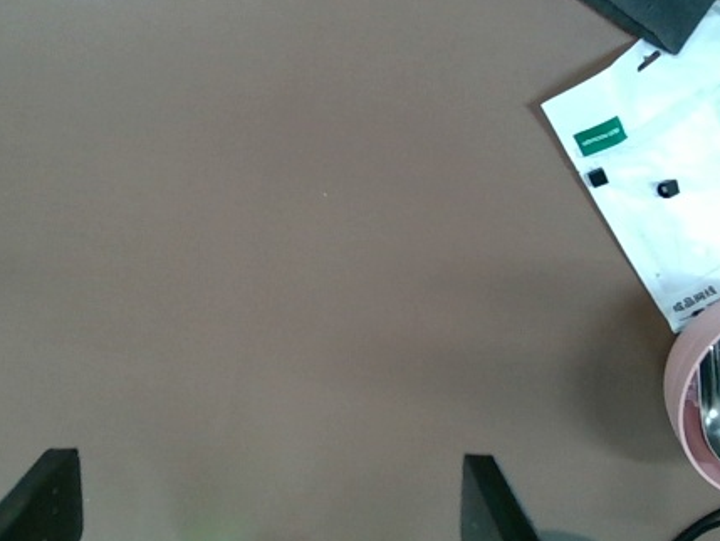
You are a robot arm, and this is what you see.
Could you estimate how far point [370, 451] is from the camera?
=> About 26.9 inches.
dist point [370, 451] to point [395, 315]?
=> About 6.0 inches.
Estimate depth: point [665, 106].
=> About 22.9 inches.
From this vantage point, how far off is point [381, 373]?
=> About 25.9 inches.
How far off is point [381, 373] from point [86, 536]?
=> About 14.7 inches.
Need depth of point [401, 252] from the camera.
=> About 24.4 inches.
